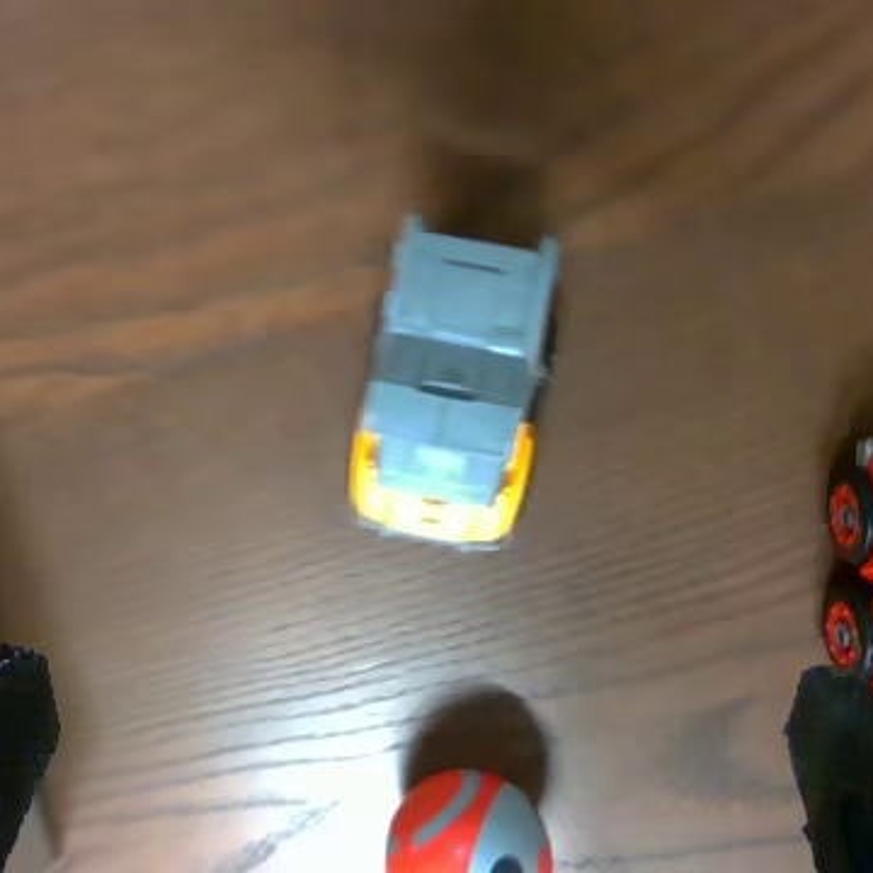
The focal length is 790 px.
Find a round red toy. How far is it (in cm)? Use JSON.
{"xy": [466, 828], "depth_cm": 25.7}
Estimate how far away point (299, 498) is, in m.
0.305
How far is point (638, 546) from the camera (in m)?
0.296
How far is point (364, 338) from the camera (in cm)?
30.1
